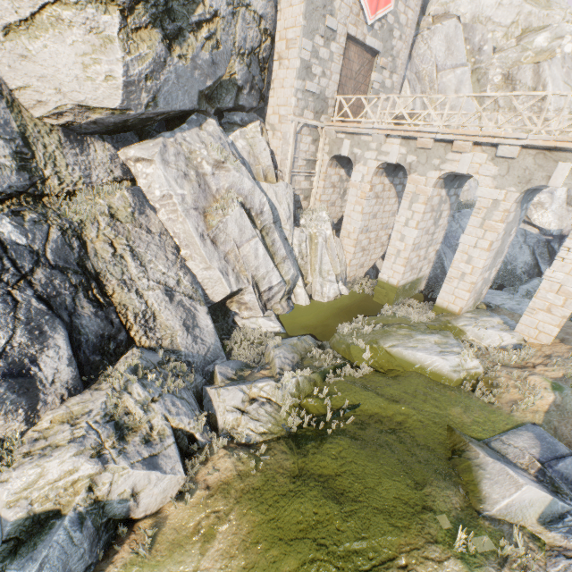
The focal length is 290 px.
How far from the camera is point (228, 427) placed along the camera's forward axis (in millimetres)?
7496

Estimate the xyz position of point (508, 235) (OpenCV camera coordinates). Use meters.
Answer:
(9.85, -2.23, 12.63)

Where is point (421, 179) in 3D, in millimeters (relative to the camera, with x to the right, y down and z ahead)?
(5907, -4659, 12477)

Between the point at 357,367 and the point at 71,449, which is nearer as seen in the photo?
the point at 71,449

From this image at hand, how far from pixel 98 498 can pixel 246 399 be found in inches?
145

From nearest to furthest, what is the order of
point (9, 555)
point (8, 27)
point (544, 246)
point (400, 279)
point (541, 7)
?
point (9, 555)
point (8, 27)
point (400, 279)
point (544, 246)
point (541, 7)

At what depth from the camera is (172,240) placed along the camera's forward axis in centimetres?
1047

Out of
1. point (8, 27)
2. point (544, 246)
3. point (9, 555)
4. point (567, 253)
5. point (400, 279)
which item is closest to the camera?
point (9, 555)

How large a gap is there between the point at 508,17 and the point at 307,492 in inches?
1310

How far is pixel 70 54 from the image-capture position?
7957 millimetres

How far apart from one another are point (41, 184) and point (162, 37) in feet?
19.6

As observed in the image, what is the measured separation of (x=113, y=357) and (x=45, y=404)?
1845mm

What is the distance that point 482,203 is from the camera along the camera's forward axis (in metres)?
11.1

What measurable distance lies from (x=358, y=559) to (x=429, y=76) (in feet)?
87.6

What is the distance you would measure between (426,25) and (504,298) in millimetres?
19983

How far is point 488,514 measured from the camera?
5.48 m

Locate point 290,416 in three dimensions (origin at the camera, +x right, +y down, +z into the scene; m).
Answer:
(0.11, 3.42, 7.48)

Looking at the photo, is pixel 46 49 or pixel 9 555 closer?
pixel 9 555

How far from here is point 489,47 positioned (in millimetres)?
22078

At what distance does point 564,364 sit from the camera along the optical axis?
30.5 ft

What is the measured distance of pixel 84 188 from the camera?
877 cm

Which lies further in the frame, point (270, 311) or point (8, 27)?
point (270, 311)

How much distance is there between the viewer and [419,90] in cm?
2012
